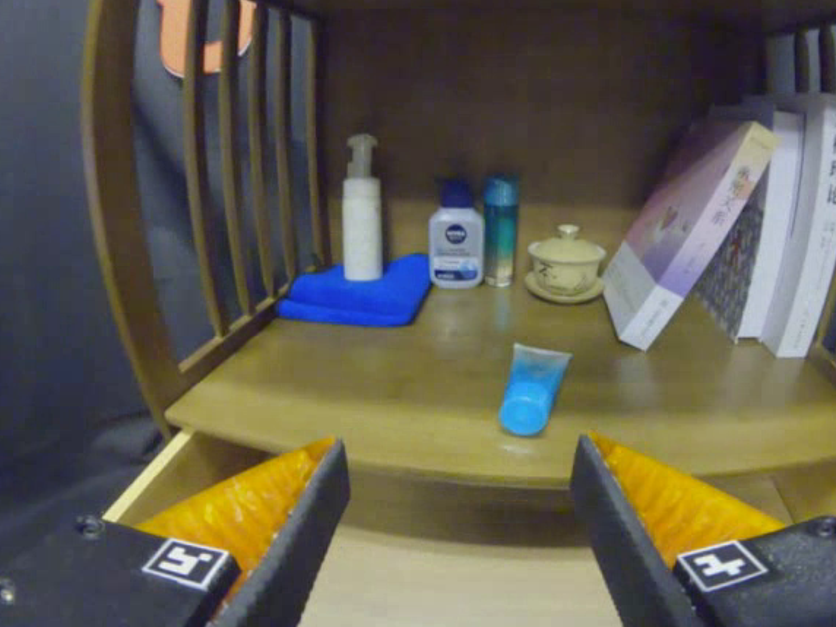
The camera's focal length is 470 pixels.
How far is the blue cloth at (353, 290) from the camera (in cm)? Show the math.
Actual size: about 14.0 cm
Opposite edges: (291, 290), (427, 290)
Apparent size = 427 - 291 = 136 px
Depth = focal length * actual size / apparent size = 470 * 14.0 / 136 = 48.4 cm
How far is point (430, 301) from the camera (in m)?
0.50
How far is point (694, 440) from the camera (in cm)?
26.0
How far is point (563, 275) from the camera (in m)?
0.47
